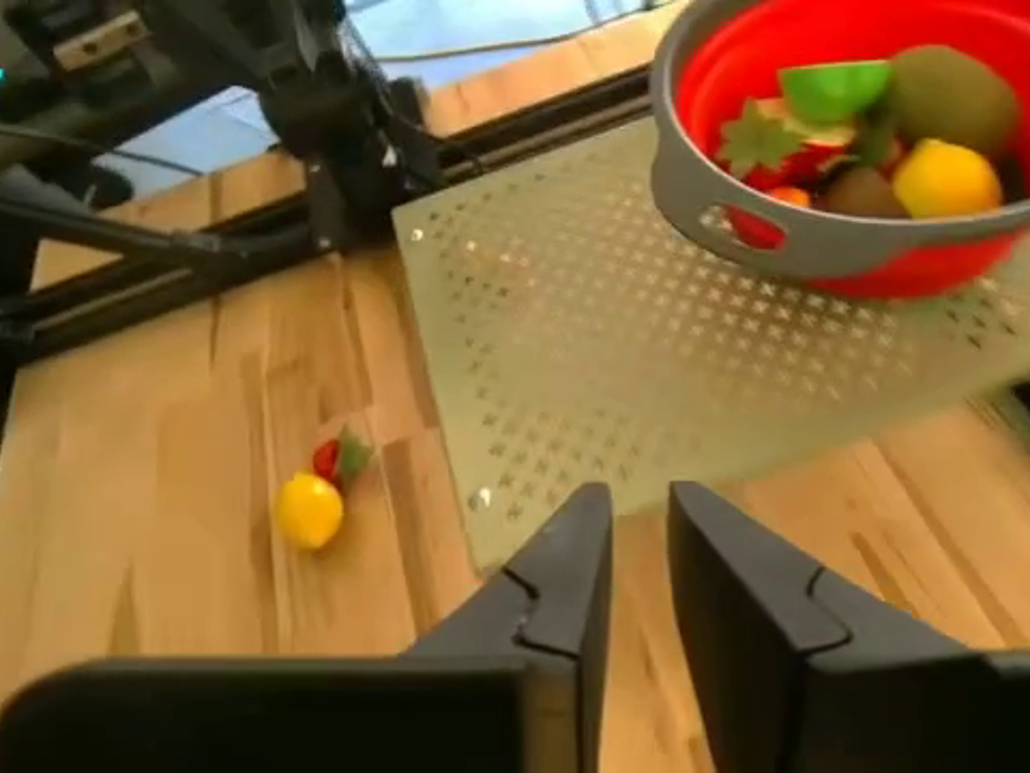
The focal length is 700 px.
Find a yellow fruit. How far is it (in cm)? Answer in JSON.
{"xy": [947, 185], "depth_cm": 27.9}
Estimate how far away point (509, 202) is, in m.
0.389
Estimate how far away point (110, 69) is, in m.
0.329
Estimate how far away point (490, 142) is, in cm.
64.6
